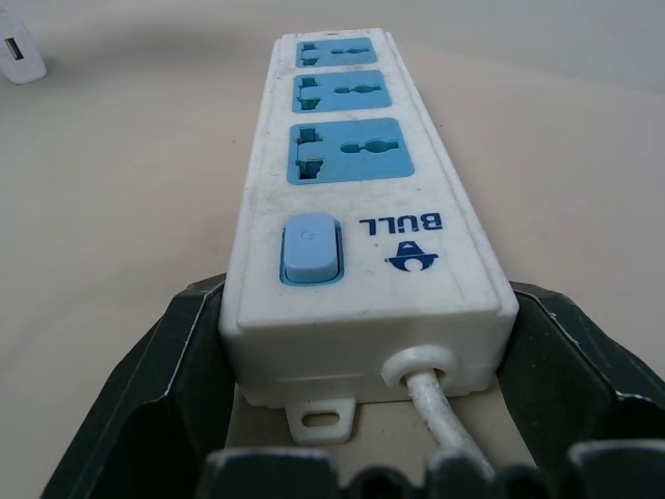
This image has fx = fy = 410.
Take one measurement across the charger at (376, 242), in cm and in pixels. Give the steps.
True size ≈ 5.7 cm
Edges: (239, 216), (500, 267)
Size in pixels = √((500 − 239)² + (267 − 216)²) = 266 px
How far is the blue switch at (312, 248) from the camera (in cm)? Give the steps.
True size ≈ 1.0 cm
Edges: (284, 248), (337, 248)
Size in pixels = 337 − 284 = 53 px
Depth = focal length × true size ÷ size in pixels = 410 × 1.0 ÷ 53 = 7.7 cm
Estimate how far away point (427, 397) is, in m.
0.077
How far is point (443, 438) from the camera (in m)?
0.075
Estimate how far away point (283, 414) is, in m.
0.094
